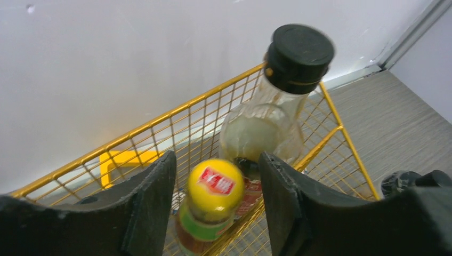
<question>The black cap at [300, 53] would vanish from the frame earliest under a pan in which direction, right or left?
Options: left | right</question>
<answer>left</answer>
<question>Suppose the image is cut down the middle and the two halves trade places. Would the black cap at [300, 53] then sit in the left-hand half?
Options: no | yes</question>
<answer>yes</answer>
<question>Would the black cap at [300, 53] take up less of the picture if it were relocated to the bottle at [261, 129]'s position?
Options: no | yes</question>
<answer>yes</answer>
